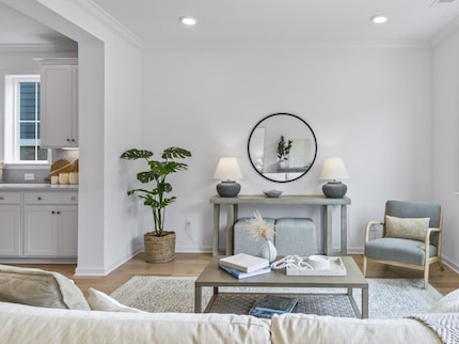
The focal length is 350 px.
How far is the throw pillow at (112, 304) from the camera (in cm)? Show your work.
Endpoints: (88, 289), (145, 312)
Actual size: about 20.5 cm
Size in the image = sqrt((145 - 88)^2 + (312 - 289)^2) = 61 px
Depth = focal length * actual size / size in the image = 350 * 20.5 / 61 = 117.6 cm
